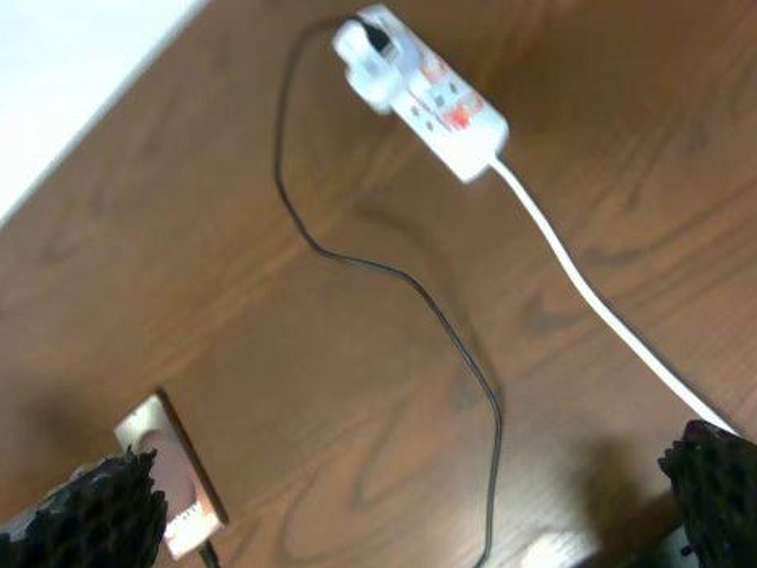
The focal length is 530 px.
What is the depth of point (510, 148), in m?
0.487
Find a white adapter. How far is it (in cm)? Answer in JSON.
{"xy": [403, 80], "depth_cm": 48.4}
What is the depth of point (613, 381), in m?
0.431
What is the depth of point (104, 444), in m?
0.599
